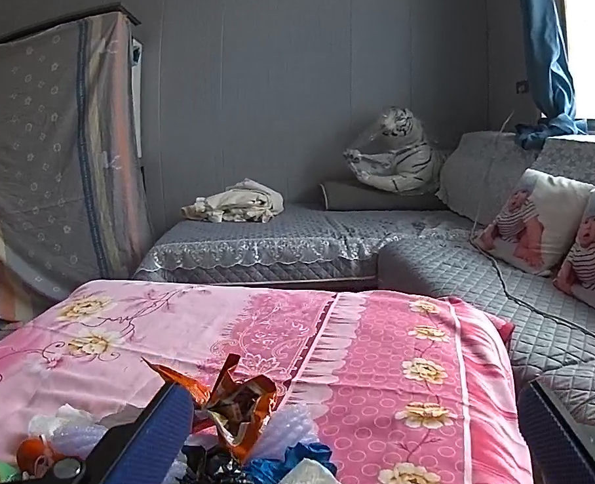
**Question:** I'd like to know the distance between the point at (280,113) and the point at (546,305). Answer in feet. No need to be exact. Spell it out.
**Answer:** six feet

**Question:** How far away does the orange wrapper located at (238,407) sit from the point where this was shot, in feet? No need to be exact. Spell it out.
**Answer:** one foot

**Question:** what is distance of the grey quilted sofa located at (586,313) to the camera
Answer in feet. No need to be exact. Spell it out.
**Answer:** three feet

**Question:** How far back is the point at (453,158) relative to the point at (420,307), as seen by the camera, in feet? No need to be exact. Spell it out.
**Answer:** six feet

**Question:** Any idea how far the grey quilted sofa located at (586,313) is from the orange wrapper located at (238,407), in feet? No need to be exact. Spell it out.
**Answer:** three feet

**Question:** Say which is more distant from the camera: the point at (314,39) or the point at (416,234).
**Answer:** the point at (314,39)

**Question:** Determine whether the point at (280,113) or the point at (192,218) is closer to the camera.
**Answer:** the point at (192,218)

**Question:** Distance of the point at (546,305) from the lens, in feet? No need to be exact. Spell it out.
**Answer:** three feet

